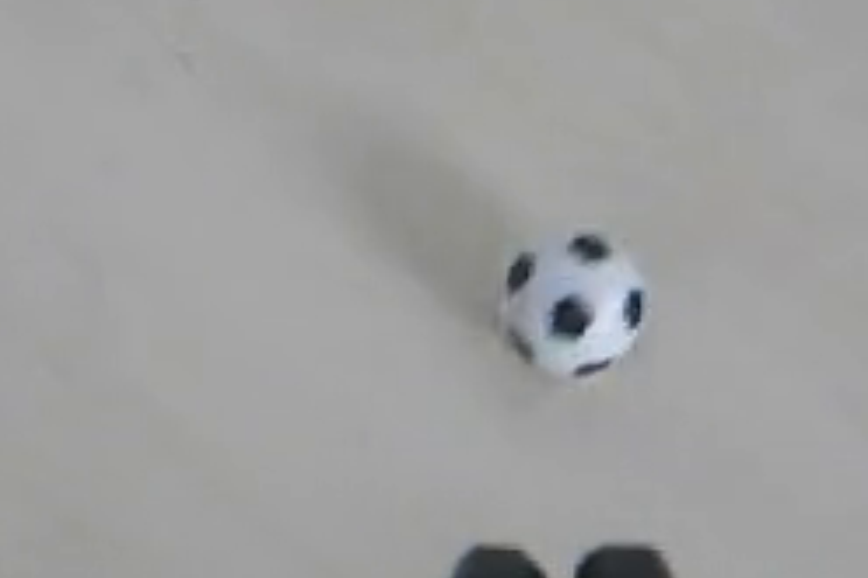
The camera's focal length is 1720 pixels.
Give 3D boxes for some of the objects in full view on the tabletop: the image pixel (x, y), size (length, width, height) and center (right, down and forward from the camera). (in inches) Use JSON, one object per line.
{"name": "black and white ball", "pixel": [572, 306], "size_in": [1.4, 1.2, 0.8], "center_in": [1.4, 0.2, 17.2]}

